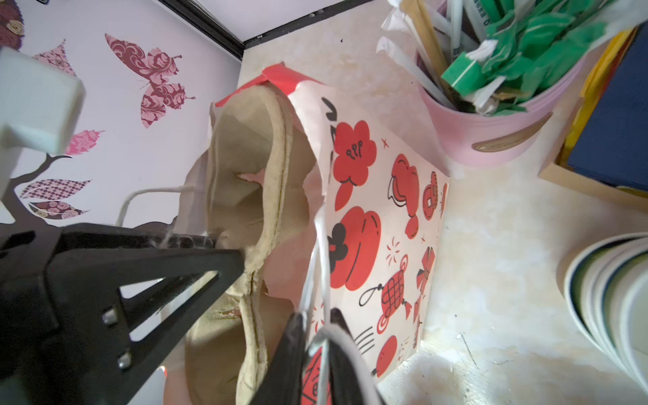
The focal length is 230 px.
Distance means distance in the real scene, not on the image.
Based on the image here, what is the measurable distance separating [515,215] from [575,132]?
0.093m

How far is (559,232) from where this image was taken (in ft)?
0.777

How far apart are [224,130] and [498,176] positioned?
30.7cm

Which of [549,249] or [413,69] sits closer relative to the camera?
[413,69]

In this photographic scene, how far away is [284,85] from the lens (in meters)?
0.110

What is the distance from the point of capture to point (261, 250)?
12.0 cm

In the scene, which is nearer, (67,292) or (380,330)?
(67,292)

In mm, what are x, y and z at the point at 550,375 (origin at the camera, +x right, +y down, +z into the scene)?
(237, 172, 228)

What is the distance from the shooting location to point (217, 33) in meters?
0.609

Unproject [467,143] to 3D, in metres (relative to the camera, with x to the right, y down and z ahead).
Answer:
(0.145, -0.043, 0.215)

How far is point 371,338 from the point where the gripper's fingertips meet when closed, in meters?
0.095

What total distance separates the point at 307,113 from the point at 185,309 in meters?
0.113

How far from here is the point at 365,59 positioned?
1.315 feet

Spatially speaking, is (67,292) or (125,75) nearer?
(67,292)

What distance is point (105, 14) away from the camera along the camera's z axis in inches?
17.91

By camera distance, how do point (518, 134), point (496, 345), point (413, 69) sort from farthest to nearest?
point (496, 345) → point (518, 134) → point (413, 69)

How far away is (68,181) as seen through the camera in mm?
445

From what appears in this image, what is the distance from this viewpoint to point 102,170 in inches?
18.98

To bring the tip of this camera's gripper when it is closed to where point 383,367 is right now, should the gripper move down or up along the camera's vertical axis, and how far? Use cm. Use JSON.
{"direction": "down", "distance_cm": 9.0}

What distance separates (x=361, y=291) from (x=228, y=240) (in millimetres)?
92

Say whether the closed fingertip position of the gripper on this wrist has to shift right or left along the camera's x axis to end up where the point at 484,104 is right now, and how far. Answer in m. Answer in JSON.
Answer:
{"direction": "right", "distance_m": 0.086}

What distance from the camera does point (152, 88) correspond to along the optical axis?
0.533 m

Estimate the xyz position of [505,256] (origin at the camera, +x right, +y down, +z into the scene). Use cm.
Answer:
(21.8, 6.9, 25.9)

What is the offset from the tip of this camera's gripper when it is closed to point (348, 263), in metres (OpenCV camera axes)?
(0.020, -0.012, 0.035)

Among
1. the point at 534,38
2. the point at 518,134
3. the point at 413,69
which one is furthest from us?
the point at 518,134

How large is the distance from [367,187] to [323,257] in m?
0.056

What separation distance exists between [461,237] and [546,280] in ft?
0.273
